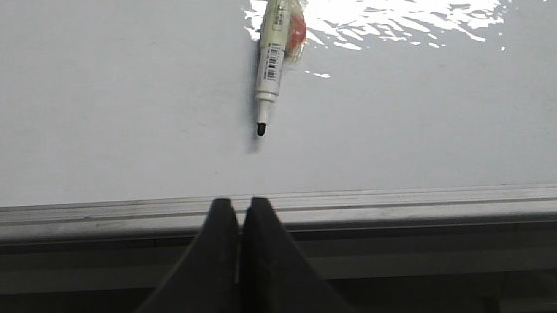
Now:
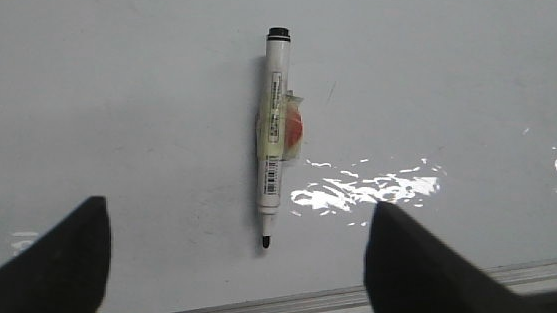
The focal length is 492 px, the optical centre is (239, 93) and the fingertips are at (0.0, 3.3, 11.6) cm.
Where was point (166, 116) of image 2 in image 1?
[171, 14]
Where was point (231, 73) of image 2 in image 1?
out of view
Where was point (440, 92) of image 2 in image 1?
[442, 14]
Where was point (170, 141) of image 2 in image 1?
[173, 37]
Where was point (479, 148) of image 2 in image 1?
[481, 69]
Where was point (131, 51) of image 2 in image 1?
out of view
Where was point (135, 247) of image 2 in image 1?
[125, 131]
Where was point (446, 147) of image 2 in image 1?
[447, 66]
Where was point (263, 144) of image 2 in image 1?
[266, 34]
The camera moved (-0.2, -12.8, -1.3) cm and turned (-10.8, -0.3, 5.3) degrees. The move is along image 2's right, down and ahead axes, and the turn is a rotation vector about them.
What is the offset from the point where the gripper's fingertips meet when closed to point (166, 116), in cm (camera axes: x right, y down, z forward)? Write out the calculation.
Match in image 1: (171, 14)
Lens distortion: small
Corrected for the turn = (171, 14) rotated by (10.8, 0.3, -5.3) degrees = (159, -78)
Disparity in y = -78 - 116 = -194 px
Pixels from centre = -78 - 93 = -171 px
Depth = (focal length × move down - pixels from centre × move ahead) / disparity = (492 × (-12.8) - (-171) × (-1.3)) / (-194) = (-6297.6 - 222.3) / (-194) = -6519.9 / (-194) = 33.6 cm
Right of the camera = (x - centre x) × depth / focal length = (166 - 239) × 33.6 / 492 = -5.0 cm
Down from the camera = (y - centre y) × depth / focal length = (116 - 93) × 33.6 / 492 = 1.6 cm
Offset = (right, down, depth) - fingertips = (-5.0, 1.6, 33.6) - (0.0, 3.3, 11.6) = (-5.0, -1.7, 22.0) cm
If I closed now, would that point be between the fingertips? no
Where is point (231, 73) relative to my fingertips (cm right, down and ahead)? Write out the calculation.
Match in image 1: out of view, so can't triangulate
Depth ≈ 33.8 cm
Right of the camera = (x - centre x) × depth / focal length = (231 - 239) × 33.8 / 492 = -0.5 cm
Down from the camera = (y - centre y) × depth / focal length = (73 - 93) × 33.8 / 492 = -1.4 cm
Offset = (right, down, depth) - fingertips = (-0.5, -1.4, 33.8) - (0.0, 3.3, 11.6) = (-0.5, -4.7, 22.2) cm
If I closed now, would that point be between the fingertips? no
